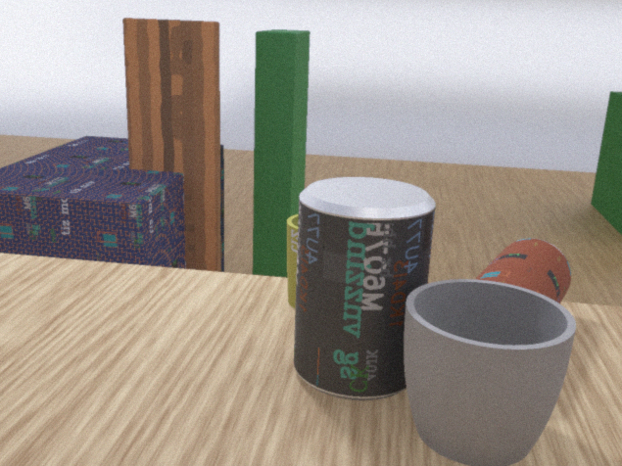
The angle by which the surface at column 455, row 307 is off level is 88°.
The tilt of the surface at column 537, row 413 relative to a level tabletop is 82°.
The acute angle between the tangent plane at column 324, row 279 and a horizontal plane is 90°.
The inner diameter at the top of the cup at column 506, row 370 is 72 mm.
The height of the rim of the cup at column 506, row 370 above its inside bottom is 63 mm.
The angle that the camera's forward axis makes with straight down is 72°.
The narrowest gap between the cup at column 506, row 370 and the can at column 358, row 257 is 5 mm.
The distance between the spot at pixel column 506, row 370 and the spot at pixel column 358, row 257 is 91 mm.
